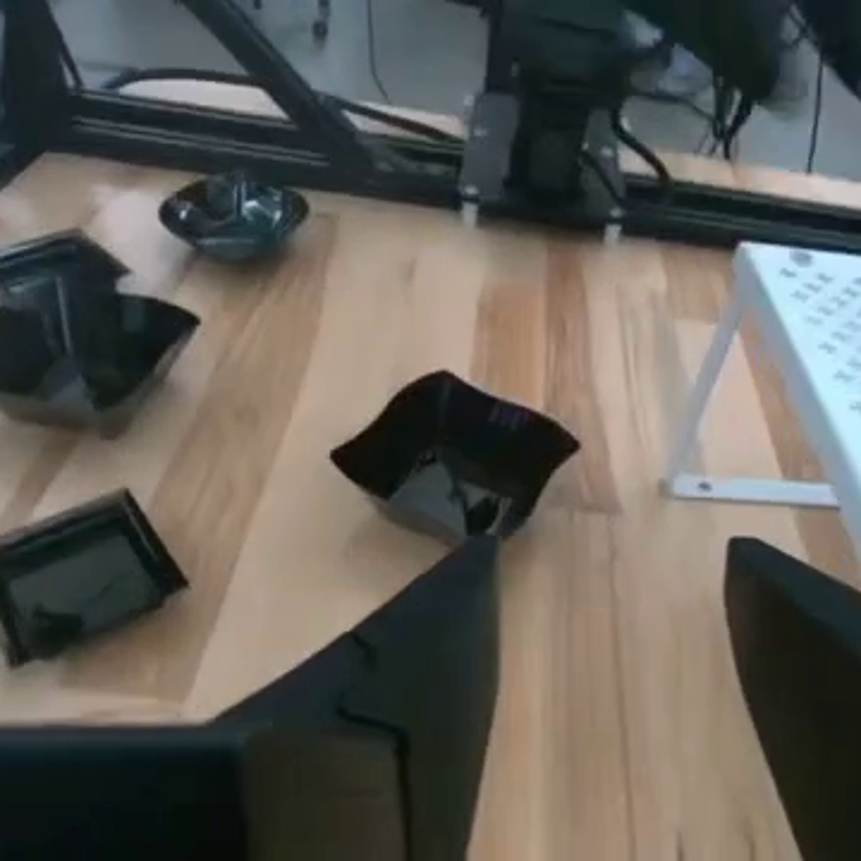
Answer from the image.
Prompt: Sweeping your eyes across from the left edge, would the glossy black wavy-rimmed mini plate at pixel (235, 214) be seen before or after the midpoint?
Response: Before.

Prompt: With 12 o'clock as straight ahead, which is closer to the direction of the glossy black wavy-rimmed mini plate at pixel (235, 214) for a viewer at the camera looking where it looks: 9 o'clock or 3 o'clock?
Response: 9 o'clock.

